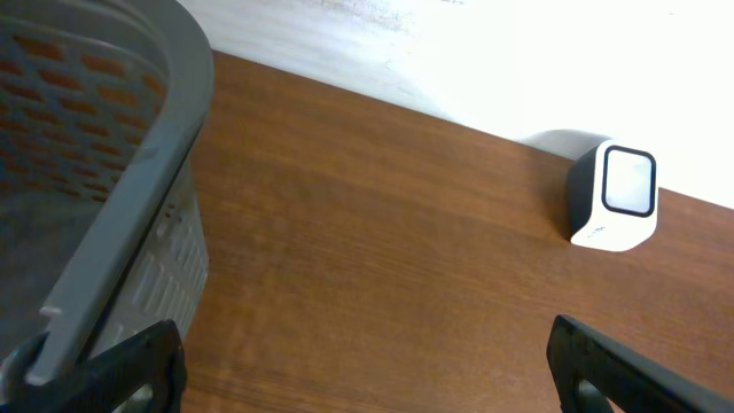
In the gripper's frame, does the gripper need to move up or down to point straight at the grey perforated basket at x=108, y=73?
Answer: up
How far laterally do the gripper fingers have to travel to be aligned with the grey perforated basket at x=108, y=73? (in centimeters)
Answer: 16.1 cm to the left
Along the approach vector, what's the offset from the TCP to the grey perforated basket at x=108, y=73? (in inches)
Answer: 6.7 in
